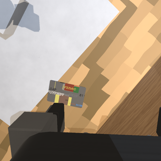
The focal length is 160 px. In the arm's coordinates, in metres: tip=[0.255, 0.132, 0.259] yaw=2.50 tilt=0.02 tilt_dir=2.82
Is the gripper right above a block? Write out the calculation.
Block: pixel (7, 15)
Going straight down, the gripper lands at: (103, 68)
Offset right in the image ~ -0.187 m
Offset up in the image ~ 0.103 m
Image right, in the arm's axes = (cos(yaw), sin(yaw)) = (cos(2.50), sin(2.50)) = (-0.801, 0.598)
Image up, in the arm's axes = (-sin(yaw), cos(yaw)) = (-0.598, -0.801)
Move = offset right * image right + offset up * image up = -0.187 * (-0.801, 0.598) + 0.103 * (-0.598, -0.801) = (0.088, -0.194) m
New position = tip + move = (0.255, 0.132) + (0.088, -0.194) = (0.343, -0.062) m
Length of the move = sqrt(0.088**2 + (-0.194)**2) = 0.213 m
Lined up (within 0.02 m)? 0.213 >= 0.02, so no
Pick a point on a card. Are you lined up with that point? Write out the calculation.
Card: pixel (66, 94)
Going straight down, the gripper lands at: (103, 68)
Offset right in the image ~ -0.086 m
Offset up in the image ~ -0.065 m
Image right, in the arm's axes = (cos(yaw), sin(yaw)) = (cos(2.50), sin(2.50)) = (-0.801, 0.598)
Image up, in the arm's axes = (-sin(yaw), cos(yaw)) = (-0.598, -0.801)
Move = offset right * image right + offset up * image up = -0.086 * (-0.801, 0.598) + (-0.065) * (-0.598, -0.801) = (0.108, 0.001) m
New position = tip + move = (0.255, 0.132) + (0.108, 0.001) = (0.363, 0.133) m
Length of the move = sqrt(0.108**2 + 0.001**2) = 0.108 m
Lined up (within 0.02 m)? 0.108 >= 0.02, so no
